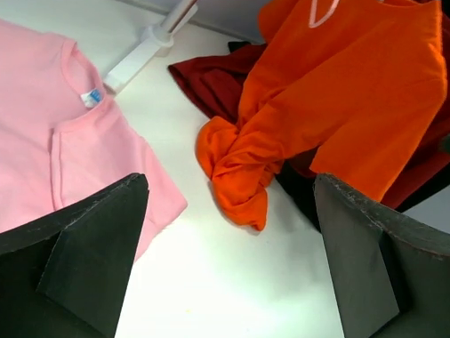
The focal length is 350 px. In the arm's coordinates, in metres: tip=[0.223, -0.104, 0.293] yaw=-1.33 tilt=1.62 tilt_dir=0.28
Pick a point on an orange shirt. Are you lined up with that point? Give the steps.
Orange shirt: at (352, 87)
Going straight down, the gripper lands at: (49, 327)
Offset right in the picture ≈ 0.272 m
Offset up in the picture ≈ 0.335 m
Picture right, in the arm's axes = (cos(yaw), sin(yaw)) = (cos(-1.33), sin(-1.33)) = (0.238, -0.971)
Picture up, in the arm's axes = (-sin(yaw), cos(yaw)) = (0.971, 0.238)
Move = offset right × picture right + offset up × picture up = 0.272 × (0.238, -0.971) + 0.335 × (0.971, 0.238) = (0.390, -0.184) m
New position = tip + move = (0.223, -0.104) + (0.390, -0.184) = (0.613, -0.288) m
Length of the move = √(0.390² + (-0.184)²) = 0.431 m
Lined up (within 0.02 m)? 0.431 ≥ 0.02, so no
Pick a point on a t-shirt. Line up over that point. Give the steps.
T-shirt: at (44, 138)
Going straight down, the gripper lands at: (49, 327)
Offset right in the picture ≈ -0.077 m
Offset up in the picture ≈ 0.194 m
Picture right, in the arm's axes = (cos(yaw), sin(yaw)) = (cos(-1.33), sin(-1.33)) = (0.238, -0.971)
Picture up, in the arm's axes = (-sin(yaw), cos(yaw)) = (0.971, 0.238)
Move = offset right × picture right + offset up × picture up = -0.077 × (0.238, -0.971) + 0.194 × (0.971, 0.238) = (0.170, 0.121) m
New position = tip + move = (0.223, -0.104) + (0.170, 0.121) = (0.393, 0.017) m
Length of the move = √(0.170² + 0.121²) = 0.209 m
Lined up to begin with (within 0.02 m)? 0.209 ≥ 0.02, so no
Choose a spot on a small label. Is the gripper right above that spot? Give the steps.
Small label: at (92, 98)
Going straight down, the gripper lands at: (49, 327)
Offset right in the picture ≈ -0.047 m (measured in the arm's xy plane; from this camera angle, the point appears right of the landing spot)
Offset up in the picture ≈ 0.288 m
Picture right, in the arm's axes = (cos(yaw), sin(yaw)) = (cos(-1.33), sin(-1.33)) = (0.238, -0.971)
Picture up, in the arm's axes = (-sin(yaw), cos(yaw)) = (0.971, 0.238)
Move = offset right × picture right + offset up × picture up = -0.047 × (0.238, -0.971) + 0.288 × (0.971, 0.238) = (0.268, 0.114) m
New position = tip + move = (0.223, -0.104) + (0.268, 0.114) = (0.491, 0.010) m
Length of the move = √(0.268² + 0.114²) = 0.291 m
Lined up (within 0.02 m)? 0.291 ≥ 0.02, so no
